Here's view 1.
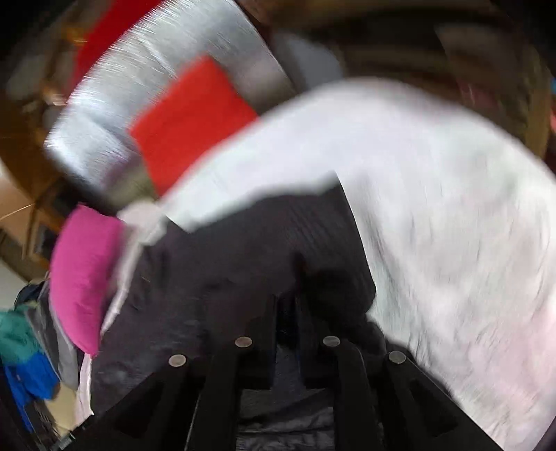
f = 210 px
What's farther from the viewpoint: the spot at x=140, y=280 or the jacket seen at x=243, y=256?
the spot at x=140, y=280
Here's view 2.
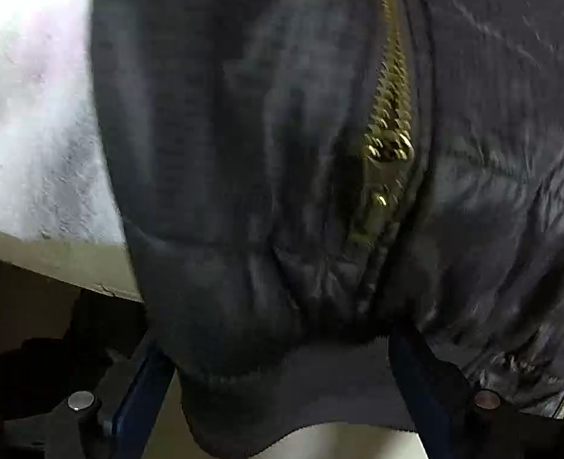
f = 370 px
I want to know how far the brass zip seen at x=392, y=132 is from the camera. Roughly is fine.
4 inches
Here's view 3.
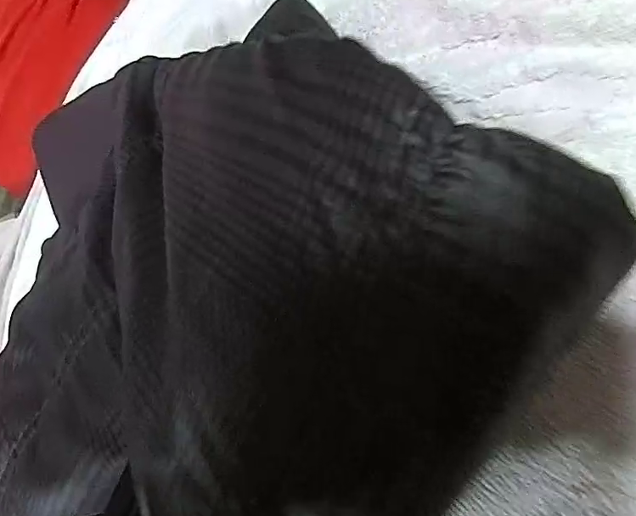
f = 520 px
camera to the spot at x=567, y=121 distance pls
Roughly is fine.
5 inches
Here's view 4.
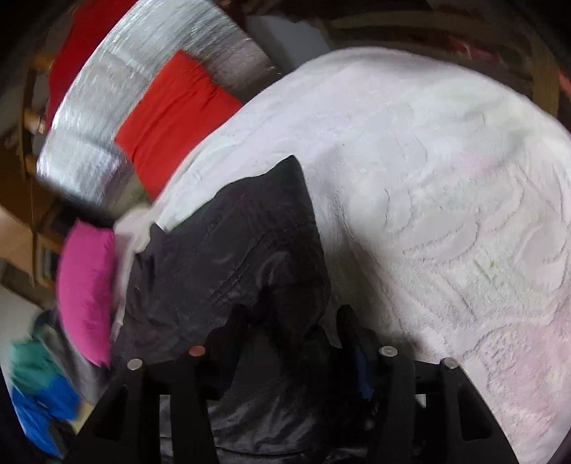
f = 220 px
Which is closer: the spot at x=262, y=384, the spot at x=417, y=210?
the spot at x=262, y=384
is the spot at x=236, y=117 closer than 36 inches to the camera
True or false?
true
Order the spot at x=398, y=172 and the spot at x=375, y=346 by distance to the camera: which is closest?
the spot at x=375, y=346
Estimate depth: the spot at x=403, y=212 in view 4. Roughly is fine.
5 inches
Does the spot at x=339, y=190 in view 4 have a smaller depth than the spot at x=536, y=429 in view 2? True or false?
false
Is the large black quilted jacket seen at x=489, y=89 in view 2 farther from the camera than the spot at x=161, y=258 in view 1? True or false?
false
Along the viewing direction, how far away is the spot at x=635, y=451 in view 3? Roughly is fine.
3 inches
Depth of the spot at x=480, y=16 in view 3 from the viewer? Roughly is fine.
6 inches
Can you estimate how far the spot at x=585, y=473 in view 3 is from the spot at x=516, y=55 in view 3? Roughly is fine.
5 inches
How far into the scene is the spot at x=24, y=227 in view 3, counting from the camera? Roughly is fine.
24 inches
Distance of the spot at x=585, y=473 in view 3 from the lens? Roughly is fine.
4 inches
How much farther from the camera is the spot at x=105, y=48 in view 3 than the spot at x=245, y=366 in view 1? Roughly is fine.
20 inches
